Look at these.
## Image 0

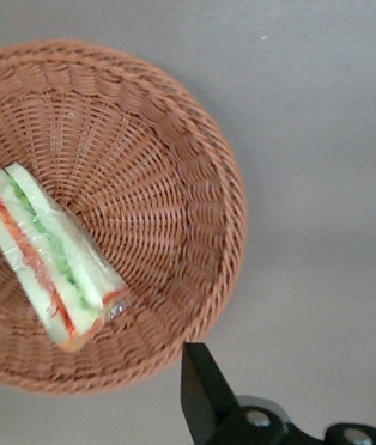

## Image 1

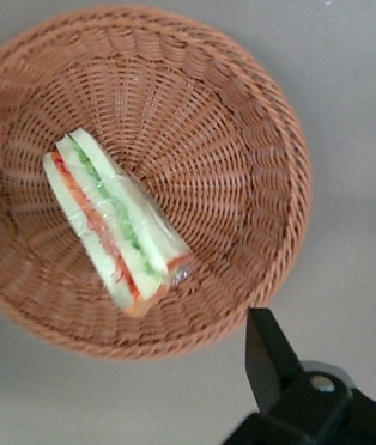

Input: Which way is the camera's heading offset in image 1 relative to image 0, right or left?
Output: left
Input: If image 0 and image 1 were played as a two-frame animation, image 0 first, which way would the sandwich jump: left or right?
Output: right
